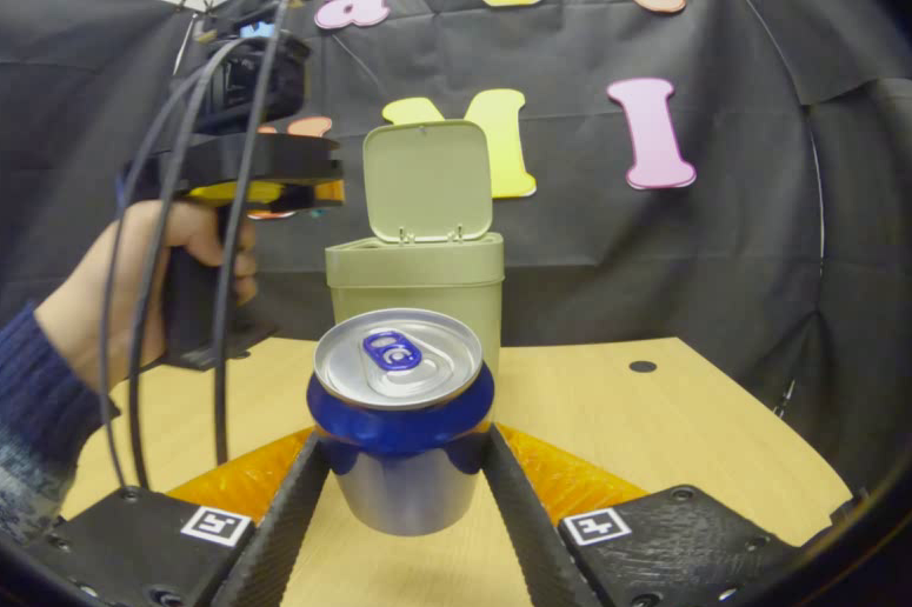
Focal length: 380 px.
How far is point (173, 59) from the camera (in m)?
0.918
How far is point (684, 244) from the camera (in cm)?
67.0
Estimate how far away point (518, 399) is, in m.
0.560
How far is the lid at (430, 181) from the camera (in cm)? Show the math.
Physical size: about 19.2 cm
Edge pixels: (364, 186), (490, 177)
Size in the image = sqrt((490 - 364)^2 + (186 - 177)^2) = 126 px
Distance = focal length * physical size / size in the image = 380 * 19.2 / 126 = 57.9 cm
